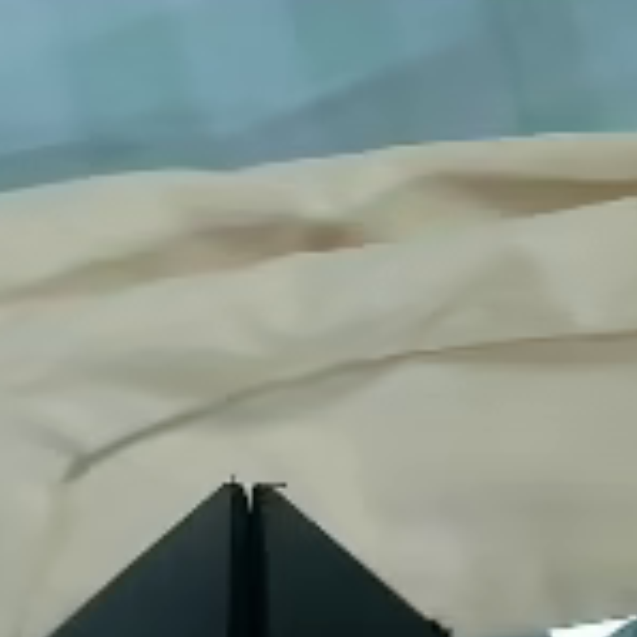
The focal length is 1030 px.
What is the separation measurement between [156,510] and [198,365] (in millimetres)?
46

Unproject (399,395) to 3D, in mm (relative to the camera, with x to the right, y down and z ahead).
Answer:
(28, 26, 354)

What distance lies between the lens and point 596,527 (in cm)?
39.0

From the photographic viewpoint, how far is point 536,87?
38.8 centimetres

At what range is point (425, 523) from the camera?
0.354m

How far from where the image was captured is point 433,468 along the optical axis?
1.172ft

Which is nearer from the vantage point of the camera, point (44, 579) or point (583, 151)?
point (44, 579)

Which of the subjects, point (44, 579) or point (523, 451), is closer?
point (44, 579)

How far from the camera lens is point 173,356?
12.32 inches

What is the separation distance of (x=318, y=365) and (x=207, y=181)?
2.74 inches

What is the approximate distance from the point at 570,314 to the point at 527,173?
5.5cm

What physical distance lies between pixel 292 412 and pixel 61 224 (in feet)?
0.311

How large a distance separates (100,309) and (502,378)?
0.496ft

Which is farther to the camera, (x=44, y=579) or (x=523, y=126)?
(x=523, y=126)

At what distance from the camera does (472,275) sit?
36.5cm

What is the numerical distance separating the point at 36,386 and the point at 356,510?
116 millimetres

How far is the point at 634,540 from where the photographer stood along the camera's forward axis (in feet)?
1.310

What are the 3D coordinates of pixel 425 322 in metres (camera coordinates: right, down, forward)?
(0.037, 0.002, 0.357)

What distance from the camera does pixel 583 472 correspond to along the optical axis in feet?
1.274

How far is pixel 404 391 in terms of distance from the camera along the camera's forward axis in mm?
355

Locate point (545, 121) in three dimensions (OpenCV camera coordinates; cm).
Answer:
(8.4, -7.3, 38.9)
